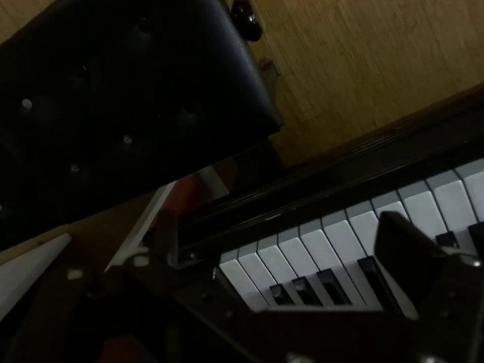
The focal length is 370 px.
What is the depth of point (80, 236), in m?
1.419
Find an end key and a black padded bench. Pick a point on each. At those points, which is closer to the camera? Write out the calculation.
End key: pixel (236, 275), depth ≈ 39.3 cm
Black padded bench: pixel (91, 100), depth ≈ 63.5 cm
Compare the depths: 39.3 < 63.5
Closer: end key
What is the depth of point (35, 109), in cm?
66.3
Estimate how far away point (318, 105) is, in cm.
102.6
